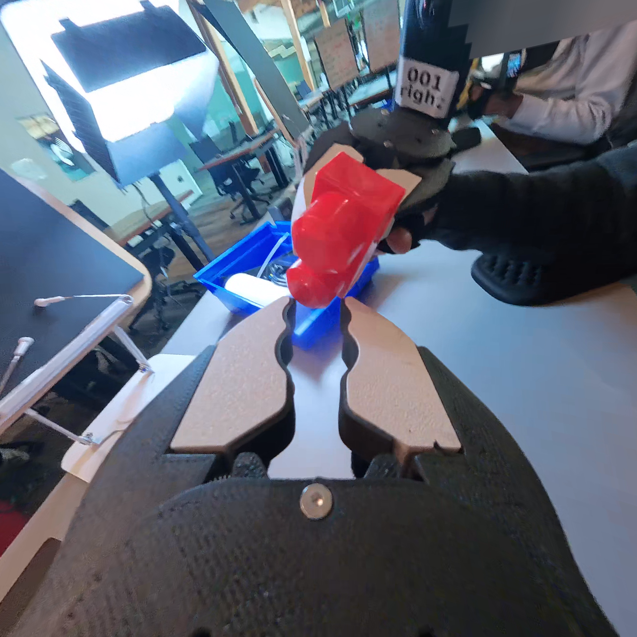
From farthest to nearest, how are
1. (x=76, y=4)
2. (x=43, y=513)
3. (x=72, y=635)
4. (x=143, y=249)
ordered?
(x=143, y=249) > (x=43, y=513) > (x=76, y=4) > (x=72, y=635)

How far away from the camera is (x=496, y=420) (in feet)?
0.227

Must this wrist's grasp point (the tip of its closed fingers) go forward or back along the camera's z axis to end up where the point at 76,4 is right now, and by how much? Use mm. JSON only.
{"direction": "forward", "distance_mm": 167}

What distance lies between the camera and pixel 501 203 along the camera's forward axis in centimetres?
26.5

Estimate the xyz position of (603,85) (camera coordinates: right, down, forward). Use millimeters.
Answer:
(738, -602, 691)

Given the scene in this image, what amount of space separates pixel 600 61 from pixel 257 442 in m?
1.178

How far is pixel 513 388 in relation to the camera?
27.7 centimetres

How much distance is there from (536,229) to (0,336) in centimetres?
60.9

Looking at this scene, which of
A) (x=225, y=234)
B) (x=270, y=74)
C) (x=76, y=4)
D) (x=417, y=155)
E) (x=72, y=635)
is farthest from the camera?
(x=225, y=234)

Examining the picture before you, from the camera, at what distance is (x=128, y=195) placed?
4626 mm

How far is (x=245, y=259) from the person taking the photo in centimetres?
60.0

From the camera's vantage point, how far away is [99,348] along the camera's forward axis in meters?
2.020

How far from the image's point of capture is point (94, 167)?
4.208 metres

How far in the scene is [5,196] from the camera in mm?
357

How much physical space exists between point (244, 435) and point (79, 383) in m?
2.265

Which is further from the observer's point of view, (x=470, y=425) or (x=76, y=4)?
(x=76, y=4)

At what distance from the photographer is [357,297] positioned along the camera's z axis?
0.473 metres

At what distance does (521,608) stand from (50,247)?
0.542m

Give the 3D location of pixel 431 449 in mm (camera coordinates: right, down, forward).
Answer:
(27, 31, 63)

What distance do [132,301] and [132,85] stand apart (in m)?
0.289

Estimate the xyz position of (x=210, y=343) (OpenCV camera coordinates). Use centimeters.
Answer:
(-21.5, 4.9, 53.3)

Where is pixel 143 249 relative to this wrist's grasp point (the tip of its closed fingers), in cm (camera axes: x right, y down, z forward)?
(-115.3, -44.4, 161.4)

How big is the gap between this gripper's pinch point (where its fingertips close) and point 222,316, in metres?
0.494

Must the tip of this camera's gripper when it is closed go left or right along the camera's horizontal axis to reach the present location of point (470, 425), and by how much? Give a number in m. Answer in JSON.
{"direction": "right", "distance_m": 0.039}

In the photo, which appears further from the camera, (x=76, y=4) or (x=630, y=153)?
(x=76, y=4)

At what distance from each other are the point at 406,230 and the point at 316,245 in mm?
99

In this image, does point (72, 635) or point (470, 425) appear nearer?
point (72, 635)
